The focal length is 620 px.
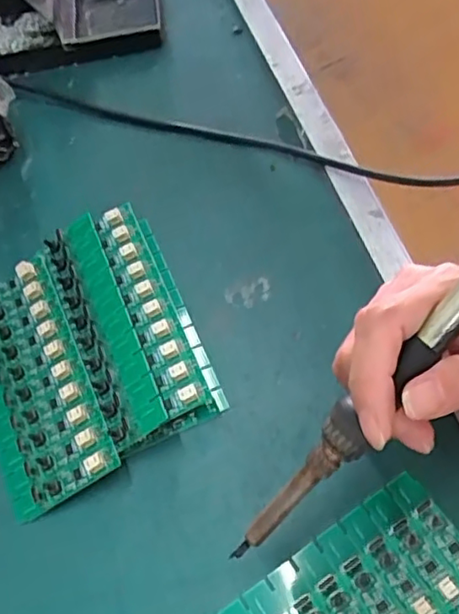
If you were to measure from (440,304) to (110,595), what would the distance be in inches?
7.85

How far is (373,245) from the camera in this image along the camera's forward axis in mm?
354

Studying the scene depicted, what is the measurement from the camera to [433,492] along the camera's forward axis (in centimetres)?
28.0

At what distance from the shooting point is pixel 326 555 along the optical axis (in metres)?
0.27

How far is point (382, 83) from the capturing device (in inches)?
65.29

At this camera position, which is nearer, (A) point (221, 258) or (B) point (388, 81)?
(A) point (221, 258)

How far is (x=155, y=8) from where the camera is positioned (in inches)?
18.97

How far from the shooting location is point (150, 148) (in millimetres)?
418

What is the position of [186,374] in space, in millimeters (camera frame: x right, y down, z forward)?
(-22, 35, 317)

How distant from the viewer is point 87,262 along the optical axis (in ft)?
1.17

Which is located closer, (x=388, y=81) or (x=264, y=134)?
(x=264, y=134)

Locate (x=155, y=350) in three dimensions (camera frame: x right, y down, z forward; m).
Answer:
(-0.039, 0.023, 0.330)

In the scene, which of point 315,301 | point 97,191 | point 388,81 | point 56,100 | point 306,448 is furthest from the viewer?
point 388,81

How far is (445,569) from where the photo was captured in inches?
10.30

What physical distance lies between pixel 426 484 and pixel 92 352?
0.18 metres

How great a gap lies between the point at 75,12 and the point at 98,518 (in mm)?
385

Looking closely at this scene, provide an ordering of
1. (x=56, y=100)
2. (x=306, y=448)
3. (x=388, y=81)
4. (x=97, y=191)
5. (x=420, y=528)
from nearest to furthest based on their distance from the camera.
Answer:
(x=420, y=528) < (x=306, y=448) < (x=97, y=191) < (x=56, y=100) < (x=388, y=81)

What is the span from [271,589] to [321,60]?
1557 millimetres

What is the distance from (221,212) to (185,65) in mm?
128

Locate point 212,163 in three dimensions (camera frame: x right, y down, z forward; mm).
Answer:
(-10, -91, 409)

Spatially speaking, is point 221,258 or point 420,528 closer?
point 420,528

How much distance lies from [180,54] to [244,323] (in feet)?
0.72

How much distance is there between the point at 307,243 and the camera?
0.37m
